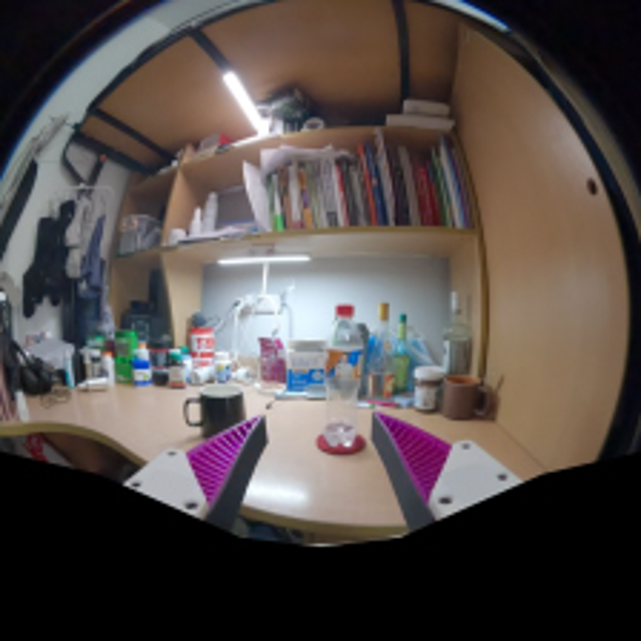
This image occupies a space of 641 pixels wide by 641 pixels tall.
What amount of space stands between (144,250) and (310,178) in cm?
67.6

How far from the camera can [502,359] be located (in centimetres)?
47.5

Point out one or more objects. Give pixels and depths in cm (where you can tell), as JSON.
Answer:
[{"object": "light strip", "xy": [264, 261]}, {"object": "shelf", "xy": [316, 230], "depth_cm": 64.4}, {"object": "small round dish", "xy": [341, 447], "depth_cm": 40.8}, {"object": "ceiling lamp", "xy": [247, 101]}, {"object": "dark cup", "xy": [462, 396], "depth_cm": 50.3}, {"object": "clear water bottle", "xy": [347, 356]}]

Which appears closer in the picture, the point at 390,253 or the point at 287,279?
the point at 390,253

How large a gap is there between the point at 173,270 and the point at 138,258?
0.23 metres

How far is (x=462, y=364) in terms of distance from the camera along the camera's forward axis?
2.072ft

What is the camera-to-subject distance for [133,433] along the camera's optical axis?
34.2 centimetres

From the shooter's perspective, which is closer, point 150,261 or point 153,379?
point 153,379

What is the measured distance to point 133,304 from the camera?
2.952 feet

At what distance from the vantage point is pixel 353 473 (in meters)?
0.33

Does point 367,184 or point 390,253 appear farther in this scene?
point 390,253

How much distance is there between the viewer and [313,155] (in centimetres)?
66.8

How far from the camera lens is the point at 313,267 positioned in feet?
3.40

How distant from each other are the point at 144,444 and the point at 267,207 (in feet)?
2.42

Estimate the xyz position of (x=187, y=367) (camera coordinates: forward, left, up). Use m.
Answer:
(0.753, 0.458, -0.166)

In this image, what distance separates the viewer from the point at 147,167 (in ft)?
2.75

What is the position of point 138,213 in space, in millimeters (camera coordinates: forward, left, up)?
(911, 923, 533)

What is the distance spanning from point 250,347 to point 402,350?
66.7cm
